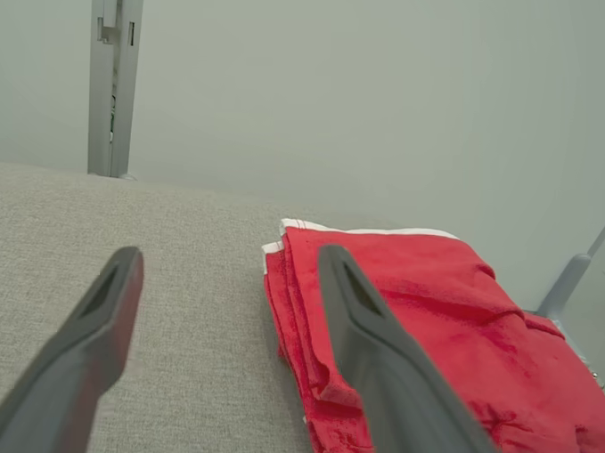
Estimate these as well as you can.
The distance from the camera to the spot at pixel (183, 17) comes out to 62 cm.
The distance from the camera to the spot at pixel (225, 162) comes out to 75 cm.
The distance from the camera to the spot at pixel (150, 432) comes out to 22 cm.
The camera depth at the spot at pixel (262, 130) is 74 cm.
Measured from the camera, the spot at pixel (253, 173) is 77 cm away.
Looking through the camera, the spot at pixel (301, 173) is about 79 cm away.
